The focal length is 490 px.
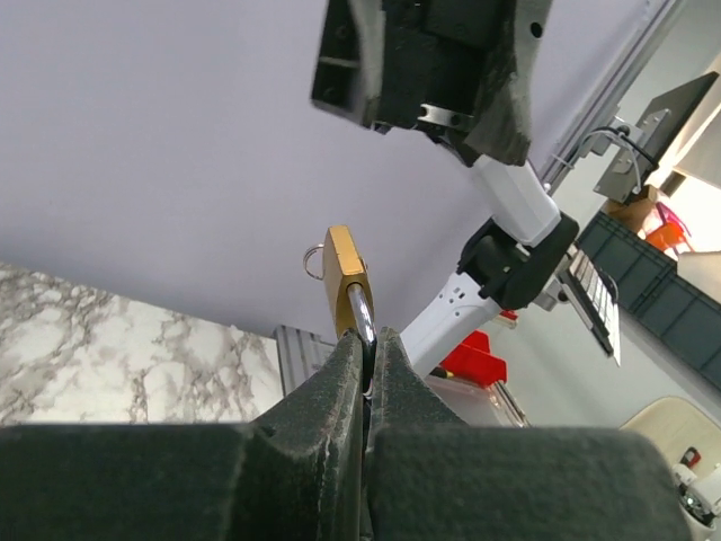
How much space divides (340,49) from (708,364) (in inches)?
94.82

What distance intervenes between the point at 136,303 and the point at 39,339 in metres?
0.16

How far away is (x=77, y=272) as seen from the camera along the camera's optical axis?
2.534 feet

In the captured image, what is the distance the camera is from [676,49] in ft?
8.38

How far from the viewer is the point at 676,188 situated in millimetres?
2704

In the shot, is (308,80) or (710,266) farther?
(710,266)

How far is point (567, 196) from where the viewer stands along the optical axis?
2900mm

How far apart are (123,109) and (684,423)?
2348 millimetres

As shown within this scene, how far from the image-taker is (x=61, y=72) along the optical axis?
646 mm

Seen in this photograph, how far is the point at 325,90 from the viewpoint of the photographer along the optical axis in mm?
252

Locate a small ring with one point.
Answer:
(311, 259)

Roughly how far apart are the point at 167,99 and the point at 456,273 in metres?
0.46

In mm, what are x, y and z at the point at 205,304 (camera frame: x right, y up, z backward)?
(-262, -59, -853)

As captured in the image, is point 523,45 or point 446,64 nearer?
point 523,45

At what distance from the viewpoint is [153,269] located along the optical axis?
800 millimetres

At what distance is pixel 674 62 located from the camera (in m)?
2.58

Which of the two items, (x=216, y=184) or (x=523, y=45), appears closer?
(x=523, y=45)

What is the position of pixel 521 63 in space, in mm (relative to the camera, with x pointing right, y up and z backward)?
(76, 97, -225)
